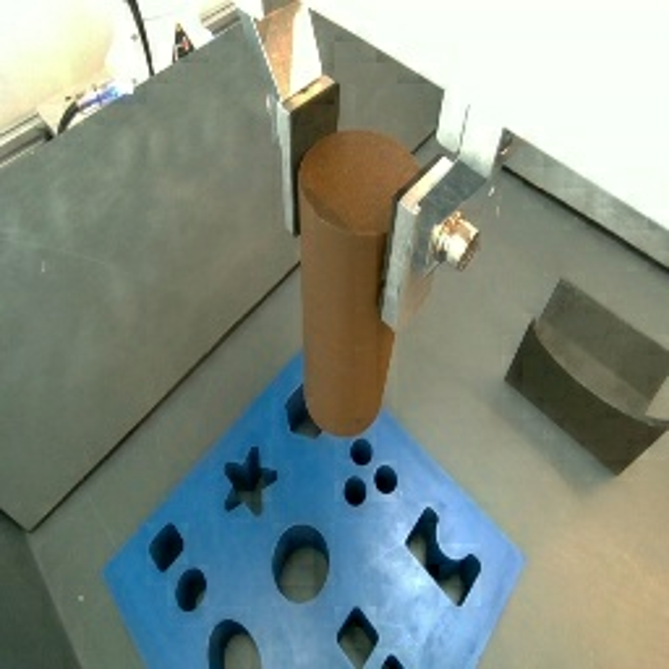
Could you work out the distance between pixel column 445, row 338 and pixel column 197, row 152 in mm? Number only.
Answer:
309
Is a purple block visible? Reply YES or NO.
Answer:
NO
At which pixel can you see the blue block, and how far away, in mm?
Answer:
column 231, row 555, 310 millimetres
